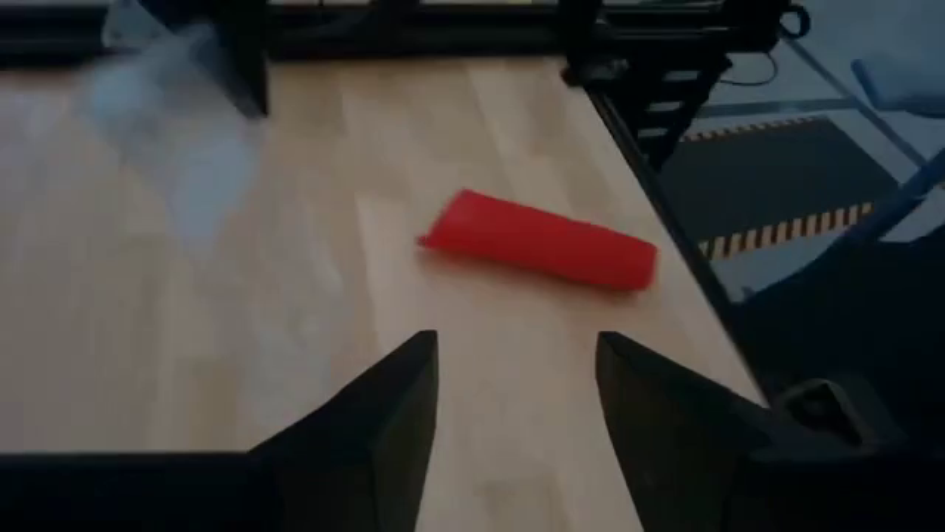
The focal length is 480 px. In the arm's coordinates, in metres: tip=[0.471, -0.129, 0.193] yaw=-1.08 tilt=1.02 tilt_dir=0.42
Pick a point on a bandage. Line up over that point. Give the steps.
Bandage: at (538, 244)
Where the gripper would land: (452, 519)
Offset right in the image ≈ 0.050 m
Offset up in the image ≈ 0.167 m
Image right, in the arm's axes = (cos(yaw), sin(yaw)) = (cos(-1.08), sin(-1.08)) = (0.471, -0.882)
Image up, in the arm's axes = (-sin(yaw), cos(yaw)) = (0.882, 0.471)
Move = offset right × image right + offset up × image up = 0.050 × (0.471, -0.882) + 0.167 × (0.882, 0.471) = (0.171, 0.035) m
Goal = tip + move = (0.471, -0.129) + (0.171, 0.035) = (0.642, -0.094) m
Distance to move = √(0.171² + 0.035²) = 0.175 m
Lined up to begin with (within 0.02 m)? 0.175 ≥ 0.02, so no
